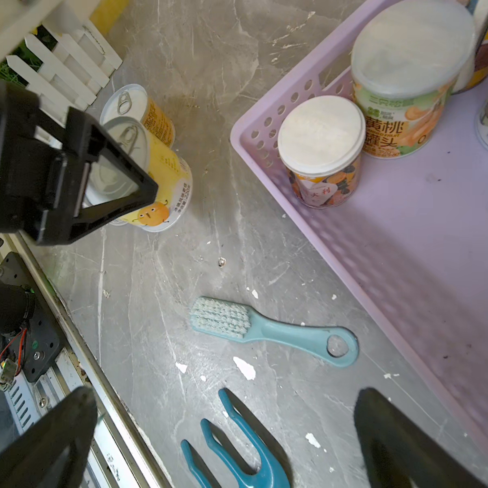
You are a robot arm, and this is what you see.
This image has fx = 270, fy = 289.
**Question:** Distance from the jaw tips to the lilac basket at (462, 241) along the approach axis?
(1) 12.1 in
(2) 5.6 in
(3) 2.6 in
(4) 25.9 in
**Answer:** 2

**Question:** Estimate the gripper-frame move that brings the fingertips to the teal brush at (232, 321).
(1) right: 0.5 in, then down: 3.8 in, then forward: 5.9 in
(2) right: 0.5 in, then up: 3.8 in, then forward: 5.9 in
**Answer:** 1

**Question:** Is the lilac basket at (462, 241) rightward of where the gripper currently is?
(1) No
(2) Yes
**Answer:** 2

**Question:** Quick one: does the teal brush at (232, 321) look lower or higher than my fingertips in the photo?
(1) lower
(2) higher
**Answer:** 2

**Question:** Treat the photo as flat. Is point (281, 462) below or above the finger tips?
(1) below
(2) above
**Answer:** 1

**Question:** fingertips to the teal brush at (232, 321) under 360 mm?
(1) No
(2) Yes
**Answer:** 2

